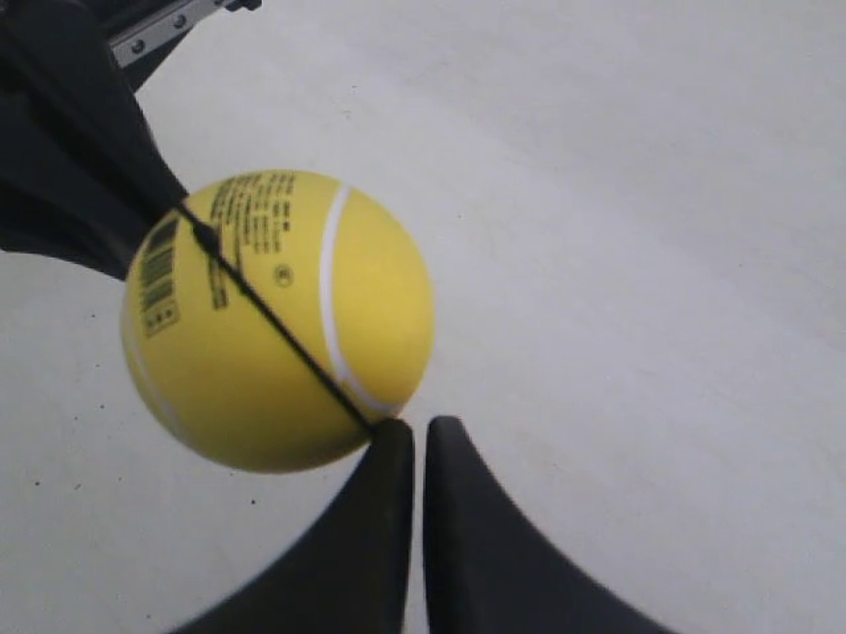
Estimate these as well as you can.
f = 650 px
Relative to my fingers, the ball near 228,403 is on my left.
